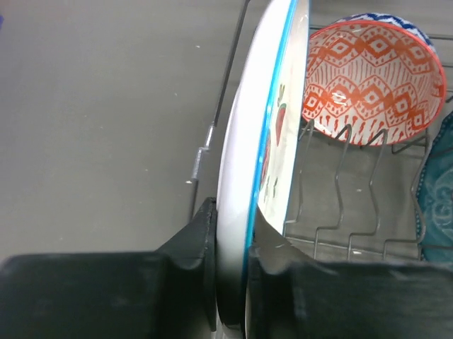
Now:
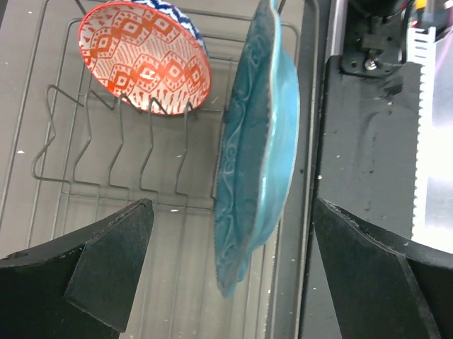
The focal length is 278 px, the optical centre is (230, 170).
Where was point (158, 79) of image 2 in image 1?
[349, 104]
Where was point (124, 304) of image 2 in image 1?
on the gripper
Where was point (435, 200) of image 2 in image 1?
out of view
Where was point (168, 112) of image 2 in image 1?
[356, 142]
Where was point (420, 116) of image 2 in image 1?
out of view
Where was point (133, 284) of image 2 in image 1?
on the gripper
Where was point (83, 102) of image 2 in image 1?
hidden
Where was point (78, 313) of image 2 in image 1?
on the gripper
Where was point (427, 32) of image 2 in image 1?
out of view
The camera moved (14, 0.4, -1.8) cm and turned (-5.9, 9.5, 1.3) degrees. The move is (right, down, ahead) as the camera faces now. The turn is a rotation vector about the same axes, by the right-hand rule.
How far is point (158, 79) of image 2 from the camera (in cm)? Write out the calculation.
Match in image 1: (349, 104)
Lens distortion: small
With the camera's turn undone = (349, 104) rotated by (5.9, -9.5, -1.3) degrees = (298, 75)
Parallax in x = 298 − 158 = 140 px
Pixels from centre = 298 − 230 = 68 px
Depth = (focal length × move right − pixels from centre × move ahead) ÷ parallax = (278 × 14 − 68 × (-1.8)) ÷ 140 = (3892 − (-122.4)) ÷ 140 = 4014.4 ÷ 140 = 28.7 cm
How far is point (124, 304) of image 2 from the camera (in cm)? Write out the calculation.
Match in image 1: it moves with the camera, so can't triangulate
Depth ≈ 11.3 cm
